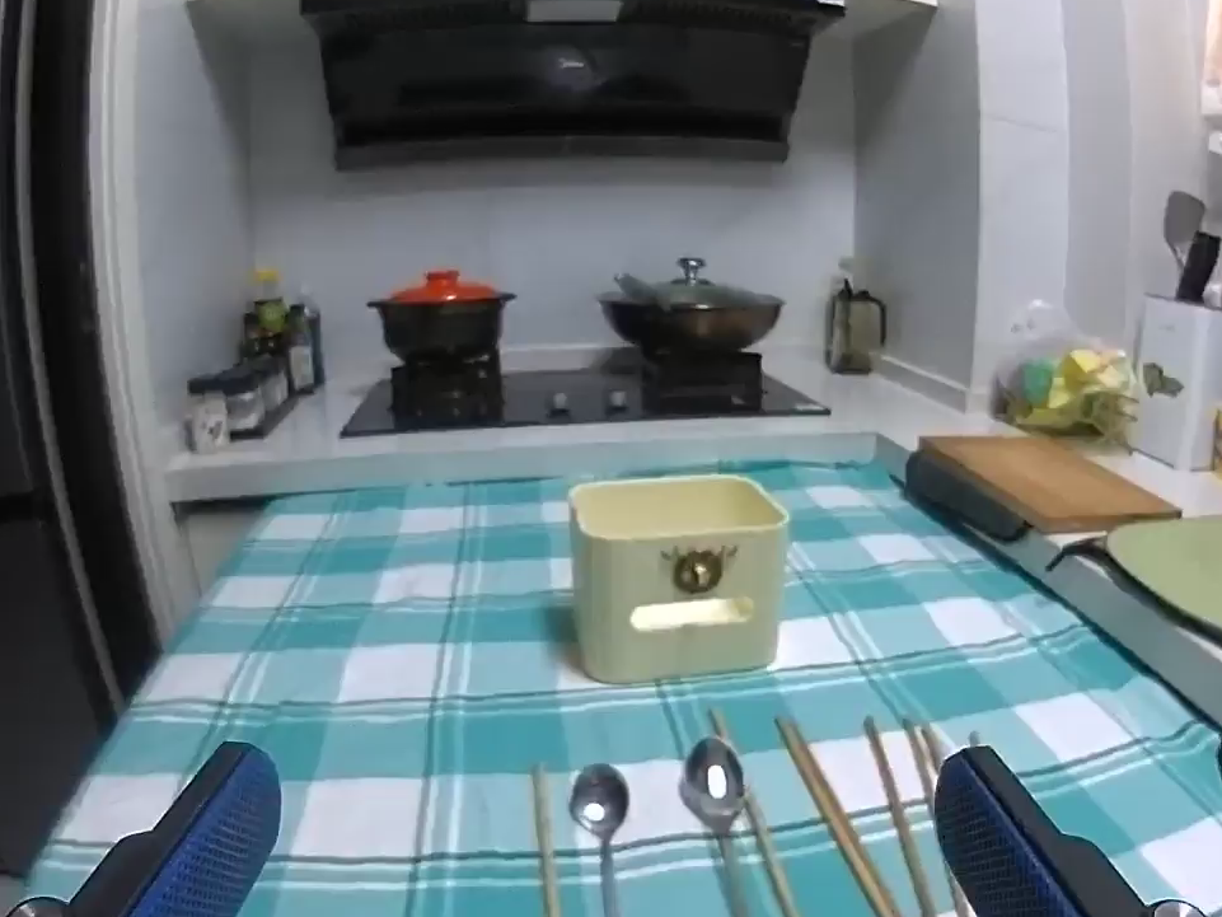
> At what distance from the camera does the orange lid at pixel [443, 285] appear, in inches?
Estimated at 48.5 inches.
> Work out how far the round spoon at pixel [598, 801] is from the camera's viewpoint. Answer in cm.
It's about 46.0 centimeters away.
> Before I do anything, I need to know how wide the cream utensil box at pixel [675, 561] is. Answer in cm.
Just about 16.1 centimeters.
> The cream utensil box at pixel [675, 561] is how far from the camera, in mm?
573 millimeters, roughly.
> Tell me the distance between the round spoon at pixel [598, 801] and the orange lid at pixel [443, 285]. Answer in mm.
Around 991 millimeters.
